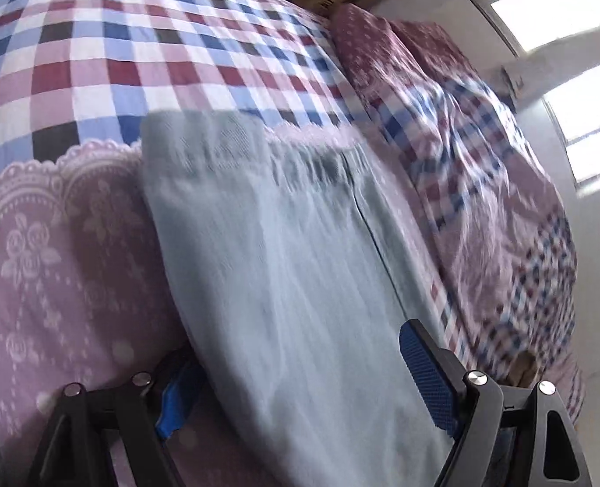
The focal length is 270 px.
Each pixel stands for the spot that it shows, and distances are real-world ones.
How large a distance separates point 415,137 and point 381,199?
168 millimetres

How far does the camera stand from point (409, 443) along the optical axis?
0.612 feet

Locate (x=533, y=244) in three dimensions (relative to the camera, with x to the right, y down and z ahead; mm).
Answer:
(553, -2, 461)

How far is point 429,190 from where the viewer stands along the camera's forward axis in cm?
35.9

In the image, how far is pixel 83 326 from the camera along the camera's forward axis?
0.068 metres

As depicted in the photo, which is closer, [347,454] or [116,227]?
[116,227]

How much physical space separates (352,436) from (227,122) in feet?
0.644

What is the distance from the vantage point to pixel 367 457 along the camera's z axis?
0.148 meters

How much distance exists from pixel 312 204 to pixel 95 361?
168 mm

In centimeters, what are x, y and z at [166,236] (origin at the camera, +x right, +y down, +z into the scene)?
(-4.0, -0.2, 7.4)

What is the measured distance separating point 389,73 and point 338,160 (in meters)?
0.253

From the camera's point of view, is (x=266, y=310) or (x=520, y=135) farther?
(x=520, y=135)

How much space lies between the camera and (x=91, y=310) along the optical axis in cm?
7.2

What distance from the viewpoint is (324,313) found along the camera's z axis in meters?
0.174

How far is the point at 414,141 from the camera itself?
34.3 centimetres

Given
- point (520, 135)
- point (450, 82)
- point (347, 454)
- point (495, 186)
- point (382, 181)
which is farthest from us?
point (520, 135)

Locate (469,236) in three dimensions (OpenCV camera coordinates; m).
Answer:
(0.266, -0.012, 0.364)

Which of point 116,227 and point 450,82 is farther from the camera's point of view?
point 450,82

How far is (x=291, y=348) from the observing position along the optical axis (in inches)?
5.61

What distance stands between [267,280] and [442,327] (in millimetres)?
322

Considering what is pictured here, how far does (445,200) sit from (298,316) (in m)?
0.318

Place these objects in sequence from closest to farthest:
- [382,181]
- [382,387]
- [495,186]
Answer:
[382,387] < [382,181] < [495,186]

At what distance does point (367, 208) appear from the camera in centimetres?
23.7
